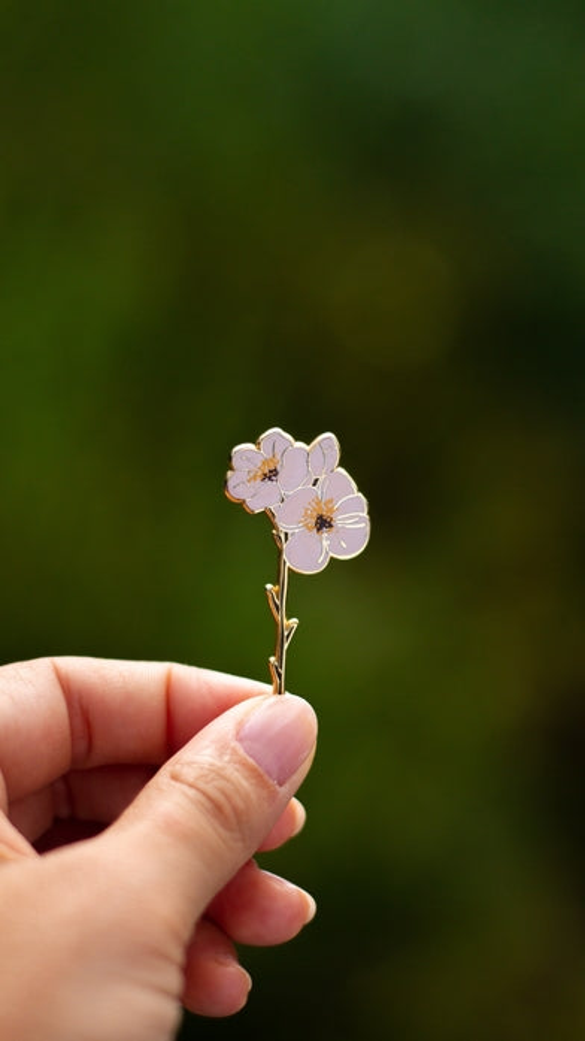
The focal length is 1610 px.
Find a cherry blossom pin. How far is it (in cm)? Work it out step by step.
Location: (297, 514)
Edge pixels: (282, 430), (282, 693)
Apparent span = 693 − 430 = 263 px
Physical span ≈ 4.4 cm
Depth = focal length × physical span ÷ apparent span = 1610 × 4.4 ÷ 263 = 26.9 cm
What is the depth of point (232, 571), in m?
0.354
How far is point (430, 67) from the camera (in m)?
0.356
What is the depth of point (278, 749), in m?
0.246
